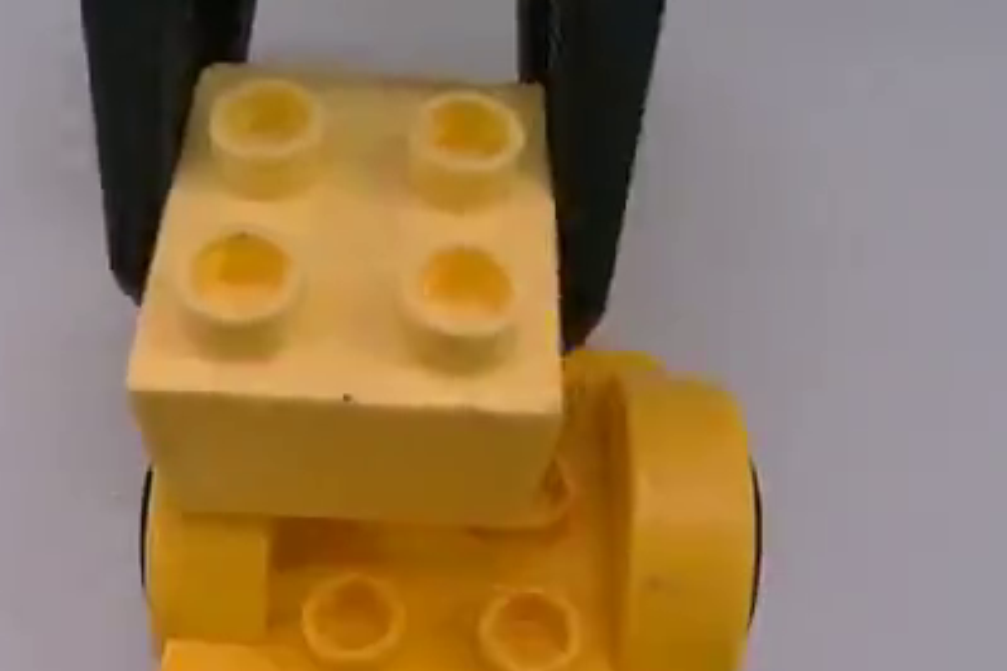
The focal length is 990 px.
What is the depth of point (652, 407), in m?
0.093
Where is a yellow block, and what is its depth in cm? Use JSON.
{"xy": [347, 344], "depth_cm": 7.3}
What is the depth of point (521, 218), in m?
0.079
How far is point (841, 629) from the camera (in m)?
0.116
